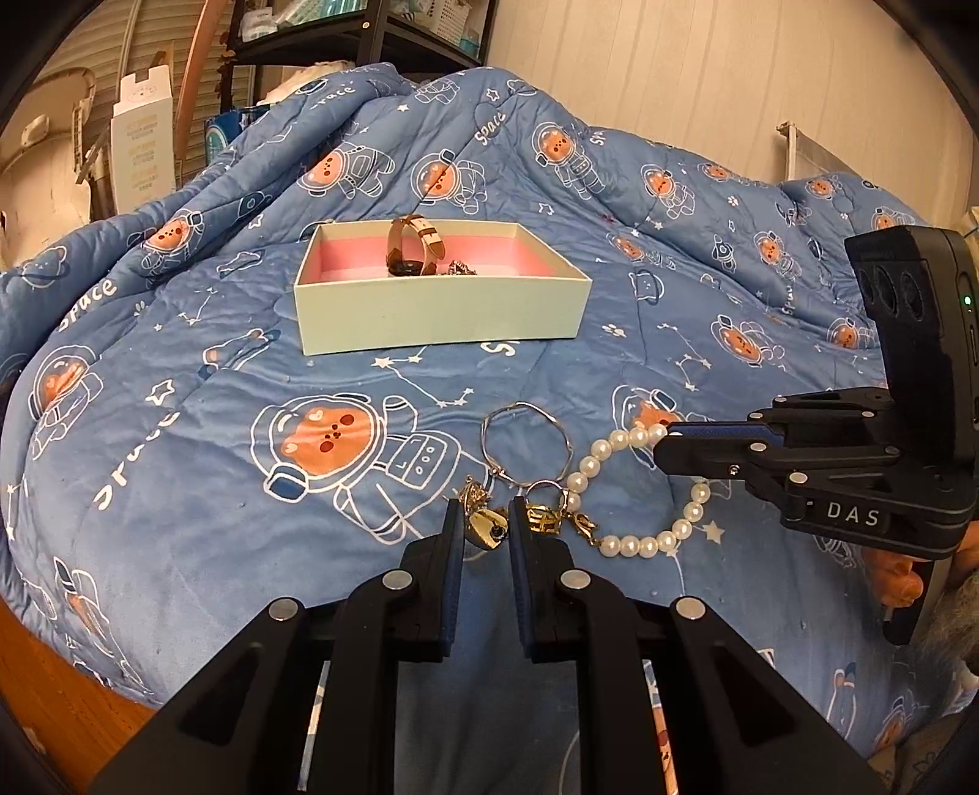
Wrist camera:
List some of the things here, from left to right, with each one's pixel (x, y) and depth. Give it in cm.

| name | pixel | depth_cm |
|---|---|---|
| white cardboard box | [347, 299] | 20.4 |
| brown wristwatch | [434, 249] | 28.9 |
| gold jewelry charm | [543, 520] | 15.8 |

